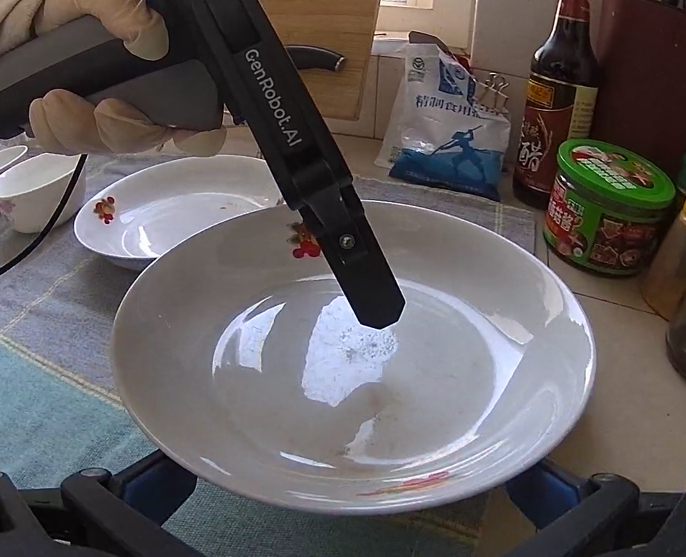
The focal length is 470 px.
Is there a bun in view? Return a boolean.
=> False
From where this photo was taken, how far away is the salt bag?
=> Roughly 44.5 centimeters.
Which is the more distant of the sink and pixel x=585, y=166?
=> There isn't a sink in this view.
